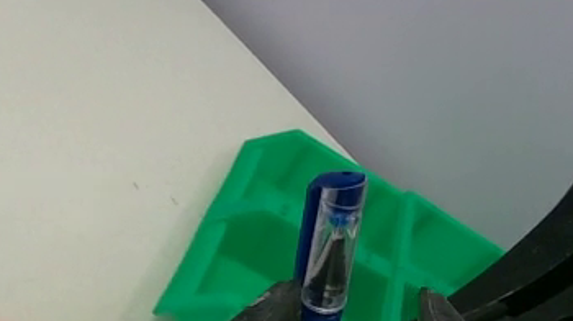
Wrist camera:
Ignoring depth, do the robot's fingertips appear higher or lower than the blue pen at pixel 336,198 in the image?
The robot's fingertips are lower in the image.
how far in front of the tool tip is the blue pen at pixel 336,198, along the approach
0.008 m from the fingertips.
